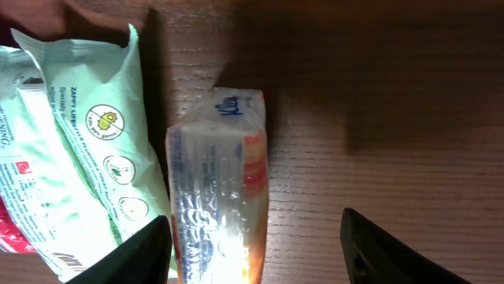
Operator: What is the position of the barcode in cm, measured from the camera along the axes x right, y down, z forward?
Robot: (-8.7, 6.1, 12.5)
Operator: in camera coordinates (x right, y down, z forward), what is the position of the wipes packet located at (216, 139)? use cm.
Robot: (-0.8, 0.0, 6.2)
